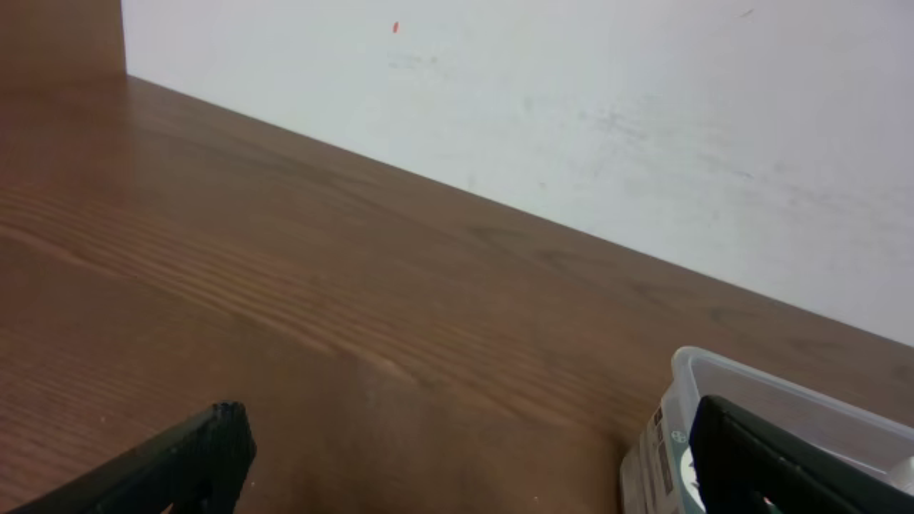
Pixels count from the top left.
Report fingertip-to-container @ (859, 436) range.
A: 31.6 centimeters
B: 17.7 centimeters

A

